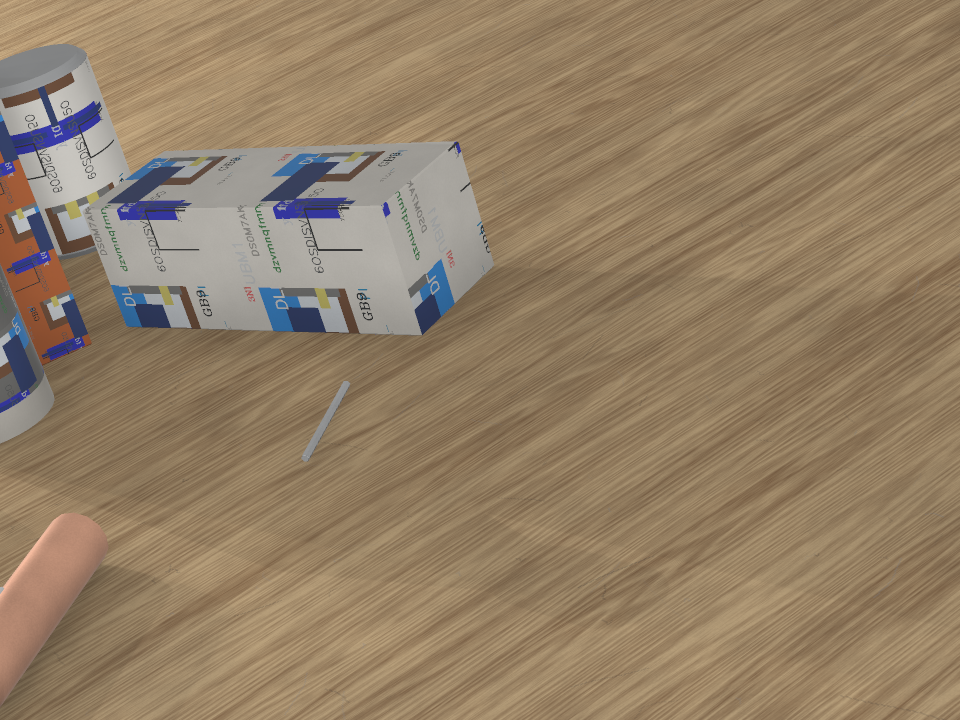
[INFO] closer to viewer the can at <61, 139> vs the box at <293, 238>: the box
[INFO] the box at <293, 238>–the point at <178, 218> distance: 0.071 m
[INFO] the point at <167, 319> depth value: 1.092 m
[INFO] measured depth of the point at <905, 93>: 1.111 m
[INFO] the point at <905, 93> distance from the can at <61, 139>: 0.476 m
